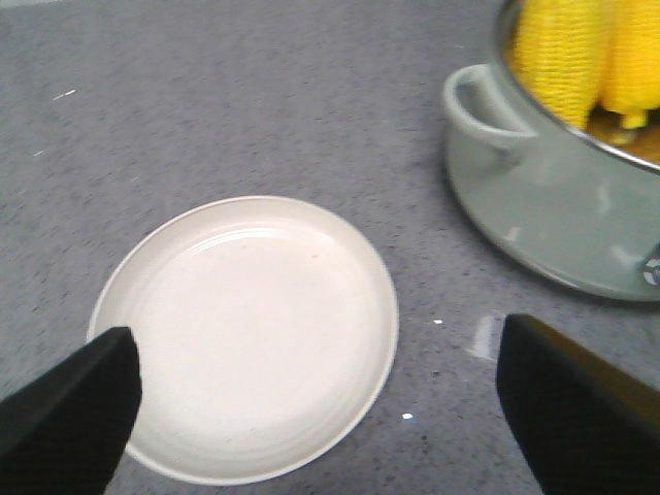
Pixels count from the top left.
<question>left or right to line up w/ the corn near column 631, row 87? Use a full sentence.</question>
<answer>To bring the tool in line with the corn near column 631, row 87, nudge it right.</answer>
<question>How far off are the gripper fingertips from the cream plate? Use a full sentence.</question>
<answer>The straight-line distance between the gripper tips and the cream plate is 237 mm.</answer>
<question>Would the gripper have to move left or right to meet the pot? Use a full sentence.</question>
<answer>To reach the pot, the hand has to go right.</answer>
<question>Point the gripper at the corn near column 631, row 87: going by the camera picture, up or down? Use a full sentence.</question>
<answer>Seen from the hand camera, aiming at the corn near column 631, row 87 calls for a shift up.</answer>
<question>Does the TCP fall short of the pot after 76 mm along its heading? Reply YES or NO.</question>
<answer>YES</answer>
